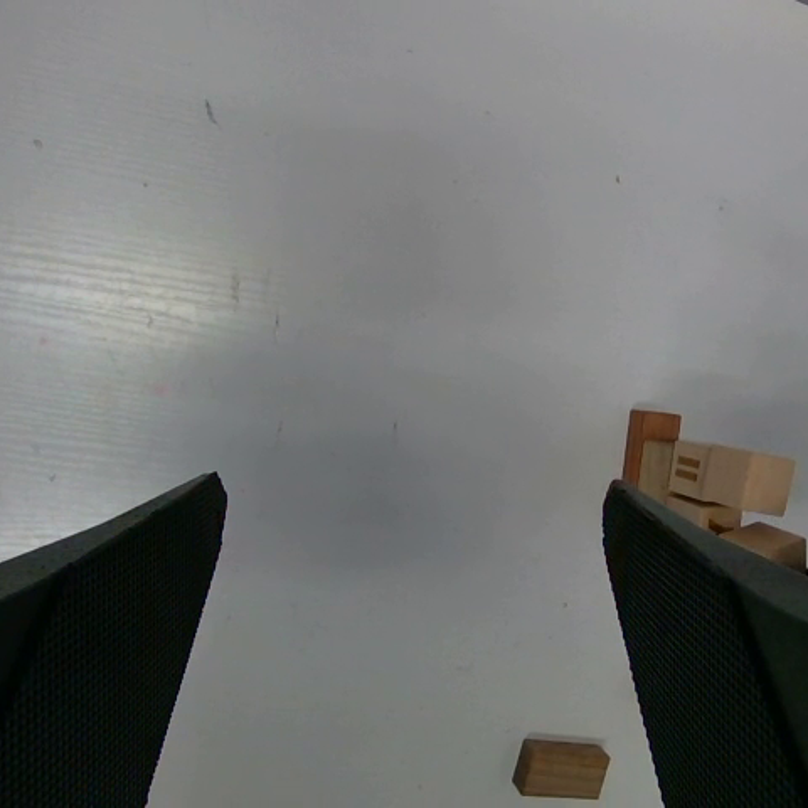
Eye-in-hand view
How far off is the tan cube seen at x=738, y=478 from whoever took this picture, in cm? 33.9 cm
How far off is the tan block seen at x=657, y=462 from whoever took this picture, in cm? 40.0 cm
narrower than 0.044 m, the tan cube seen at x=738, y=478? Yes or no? yes
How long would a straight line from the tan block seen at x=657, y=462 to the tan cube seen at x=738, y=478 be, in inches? 2.6 in
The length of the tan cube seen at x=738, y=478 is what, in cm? 6.3 cm
